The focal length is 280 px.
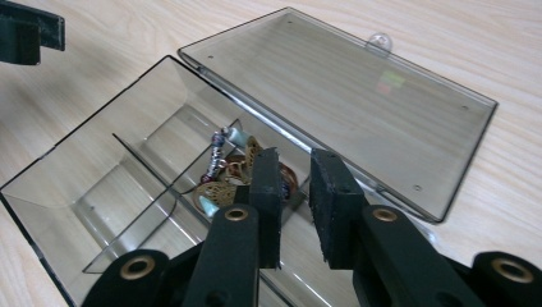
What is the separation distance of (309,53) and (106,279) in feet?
0.707

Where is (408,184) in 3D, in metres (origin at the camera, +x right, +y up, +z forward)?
(0.085, -0.019, 0.171)

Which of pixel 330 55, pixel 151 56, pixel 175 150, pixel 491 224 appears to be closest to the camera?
pixel 491 224

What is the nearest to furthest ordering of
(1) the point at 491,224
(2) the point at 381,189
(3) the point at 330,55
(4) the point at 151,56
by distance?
(2) the point at 381,189, (1) the point at 491,224, (3) the point at 330,55, (4) the point at 151,56

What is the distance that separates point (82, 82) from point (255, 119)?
0.181 metres

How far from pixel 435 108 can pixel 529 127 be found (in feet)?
0.187

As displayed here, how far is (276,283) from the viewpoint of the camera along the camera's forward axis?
152 millimetres

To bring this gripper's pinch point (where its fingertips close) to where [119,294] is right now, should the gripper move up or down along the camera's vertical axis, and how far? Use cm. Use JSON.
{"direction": "down", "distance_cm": 2.0}

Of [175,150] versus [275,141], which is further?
[175,150]

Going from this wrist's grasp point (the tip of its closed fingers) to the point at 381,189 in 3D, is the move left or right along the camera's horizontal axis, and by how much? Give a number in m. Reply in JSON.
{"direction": "right", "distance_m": 0.037}

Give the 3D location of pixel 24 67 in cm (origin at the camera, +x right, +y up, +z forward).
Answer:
(-23.2, 8.1, 26.1)

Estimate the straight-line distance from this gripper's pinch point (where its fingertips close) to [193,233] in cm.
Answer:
9.1

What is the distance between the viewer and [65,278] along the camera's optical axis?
127 mm

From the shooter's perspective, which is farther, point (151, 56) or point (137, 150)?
point (151, 56)

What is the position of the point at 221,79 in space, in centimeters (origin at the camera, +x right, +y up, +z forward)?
(-2.9, 4.4, 16.5)

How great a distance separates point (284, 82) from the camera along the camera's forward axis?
0.714ft

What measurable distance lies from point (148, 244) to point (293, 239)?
3.49 inches

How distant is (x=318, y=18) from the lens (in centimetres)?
24.7

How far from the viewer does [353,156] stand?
0.602ft

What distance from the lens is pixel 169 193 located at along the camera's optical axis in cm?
18.3

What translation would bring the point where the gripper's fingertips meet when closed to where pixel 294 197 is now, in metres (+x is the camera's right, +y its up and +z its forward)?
(0.006, -0.021, 0.058)

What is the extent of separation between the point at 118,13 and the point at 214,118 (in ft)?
0.588

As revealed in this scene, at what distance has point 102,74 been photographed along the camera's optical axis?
244mm

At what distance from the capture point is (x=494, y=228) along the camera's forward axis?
0.508 feet

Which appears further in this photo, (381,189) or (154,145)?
(154,145)

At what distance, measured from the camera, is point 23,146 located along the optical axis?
218 millimetres

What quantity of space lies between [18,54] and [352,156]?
0.664 ft
